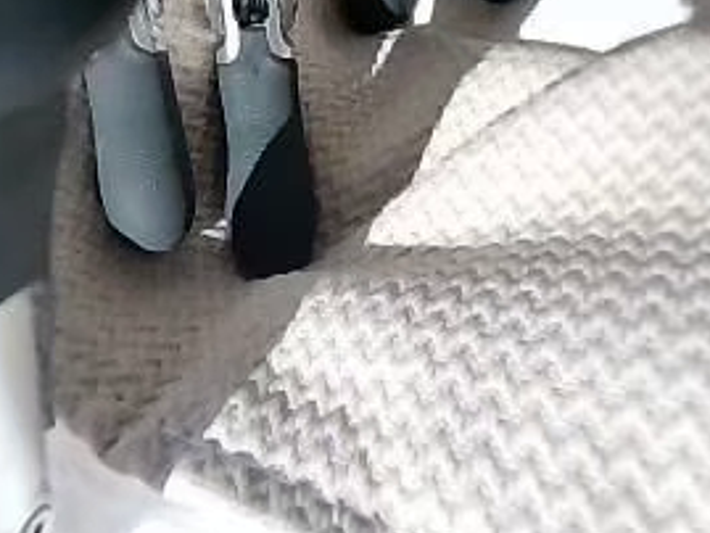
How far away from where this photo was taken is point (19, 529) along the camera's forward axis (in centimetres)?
7.6

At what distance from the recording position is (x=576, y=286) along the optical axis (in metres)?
0.087

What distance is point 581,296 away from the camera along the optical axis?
8.6 centimetres

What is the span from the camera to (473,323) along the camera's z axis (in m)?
0.087

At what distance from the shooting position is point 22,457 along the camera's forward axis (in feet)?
0.236
